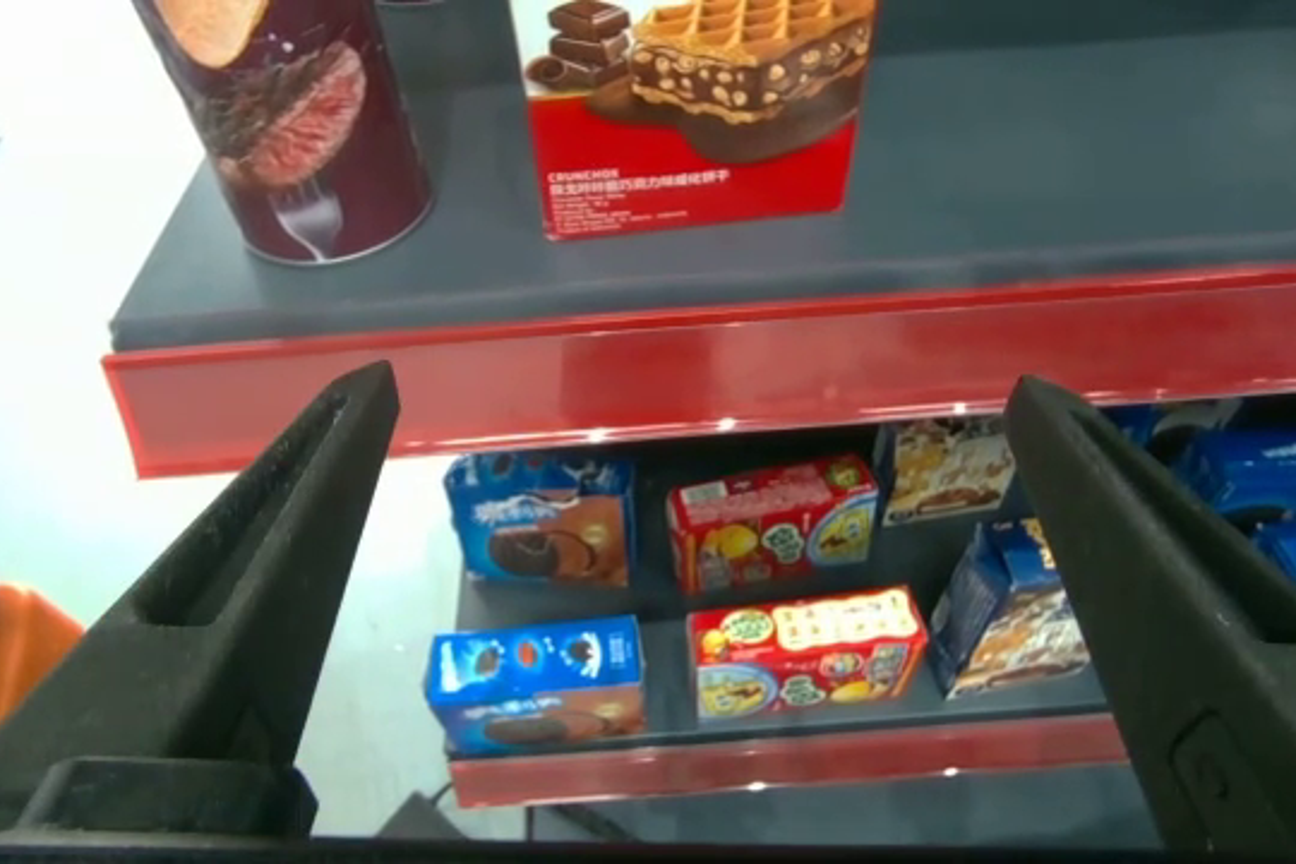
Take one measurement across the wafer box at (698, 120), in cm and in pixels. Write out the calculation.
Real size ≈ 9.5 cm
Edge pixels: (531, 120), (855, 120)
Apparent size = 855 - 531 = 324 px
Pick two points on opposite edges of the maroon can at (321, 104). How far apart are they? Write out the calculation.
Real size ≈ 5.7 cm
Edge pixels: (205, 141), (393, 82)
Apparent size = sqrt((393 - 205)^2 + (141 - 82)^2) = 197 px
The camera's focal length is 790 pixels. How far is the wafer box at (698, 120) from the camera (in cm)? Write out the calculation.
Distance = focal length * real size / apparent size = 790 * 9.5 / 324 = 23.2 cm
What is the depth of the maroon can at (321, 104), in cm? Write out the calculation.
Distance = focal length * real size / apparent size = 790 * 5.7 / 197 = 22.9 cm
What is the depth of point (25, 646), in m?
0.328
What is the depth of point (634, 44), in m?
0.207
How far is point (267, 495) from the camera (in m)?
0.097
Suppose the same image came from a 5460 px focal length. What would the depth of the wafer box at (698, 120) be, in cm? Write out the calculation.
Distance = focal length * real size / apparent size = 5460 * 9.5 / 324 = 160.1 cm
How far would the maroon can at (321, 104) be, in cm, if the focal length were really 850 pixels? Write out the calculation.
Distance = focal length * real size / apparent size = 850 * 5.7 / 197 = 24.6 cm
